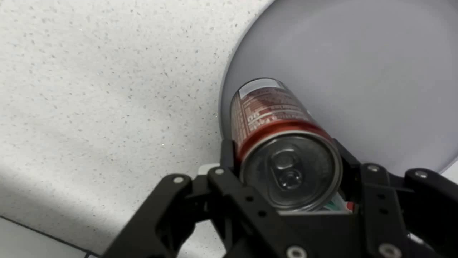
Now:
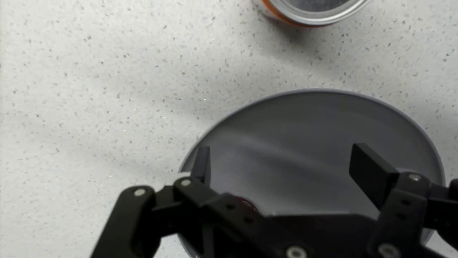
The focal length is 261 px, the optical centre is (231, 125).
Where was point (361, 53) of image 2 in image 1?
out of view
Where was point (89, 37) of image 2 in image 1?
out of view
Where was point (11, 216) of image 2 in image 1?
[7, 34]
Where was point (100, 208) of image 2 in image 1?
[131, 53]
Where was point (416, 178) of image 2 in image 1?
on the gripper
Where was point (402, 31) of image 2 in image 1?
out of view
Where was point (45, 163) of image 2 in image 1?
out of view
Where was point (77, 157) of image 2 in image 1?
out of view
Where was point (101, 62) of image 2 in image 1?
out of view
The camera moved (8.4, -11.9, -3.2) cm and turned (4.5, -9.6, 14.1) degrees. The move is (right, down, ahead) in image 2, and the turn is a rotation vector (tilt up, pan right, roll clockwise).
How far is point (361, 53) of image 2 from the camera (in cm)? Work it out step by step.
Same point in image 1: out of view, so can't triangulate
Depth ≈ 21.4 cm
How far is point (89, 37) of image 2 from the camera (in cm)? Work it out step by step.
Same point in image 1: out of view, so can't triangulate
Depth ≈ 21.7 cm
